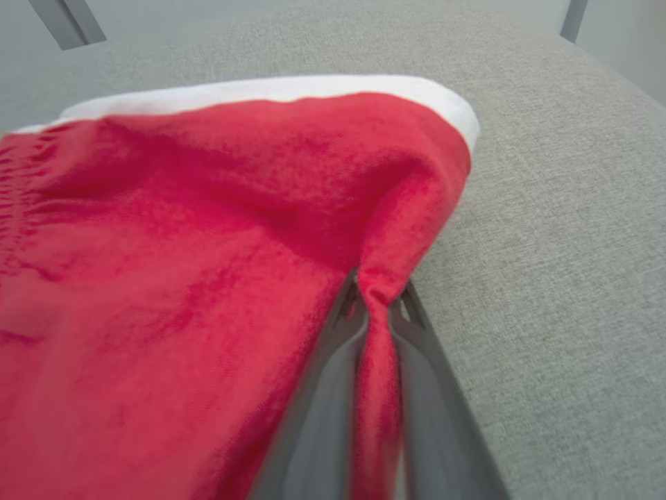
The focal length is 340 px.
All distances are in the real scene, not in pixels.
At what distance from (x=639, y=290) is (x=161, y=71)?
1.063ft

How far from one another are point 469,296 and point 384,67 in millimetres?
187

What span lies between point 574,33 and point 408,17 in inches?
29.11

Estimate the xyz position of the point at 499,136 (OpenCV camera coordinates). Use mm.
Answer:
(94, -64, 185)

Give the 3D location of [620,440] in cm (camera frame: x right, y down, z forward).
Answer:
(9.3, 6.2, 10.0)

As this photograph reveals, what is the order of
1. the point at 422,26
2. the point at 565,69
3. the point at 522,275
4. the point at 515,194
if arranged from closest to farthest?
the point at 522,275, the point at 515,194, the point at 565,69, the point at 422,26

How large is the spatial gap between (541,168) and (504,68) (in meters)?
0.110

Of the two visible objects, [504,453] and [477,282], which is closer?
[504,453]

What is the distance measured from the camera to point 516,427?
10.6 centimetres

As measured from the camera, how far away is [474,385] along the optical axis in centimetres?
11.4

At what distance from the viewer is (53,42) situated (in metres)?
0.587

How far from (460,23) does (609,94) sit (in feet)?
0.479

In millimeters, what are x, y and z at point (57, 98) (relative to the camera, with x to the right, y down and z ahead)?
(-195, -108, 253)

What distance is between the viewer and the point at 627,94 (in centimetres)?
20.4

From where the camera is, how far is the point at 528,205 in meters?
0.154

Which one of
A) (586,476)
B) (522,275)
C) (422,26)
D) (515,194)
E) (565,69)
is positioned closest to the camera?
(586,476)

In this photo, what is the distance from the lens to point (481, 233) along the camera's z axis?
0.484 ft

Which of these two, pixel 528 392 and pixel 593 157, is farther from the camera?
pixel 593 157

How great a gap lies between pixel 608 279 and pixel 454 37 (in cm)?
23.3

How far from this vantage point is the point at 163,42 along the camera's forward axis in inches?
11.93

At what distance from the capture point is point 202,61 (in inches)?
10.60

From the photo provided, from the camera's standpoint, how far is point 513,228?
147 millimetres

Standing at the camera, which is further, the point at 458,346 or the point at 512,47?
the point at 512,47
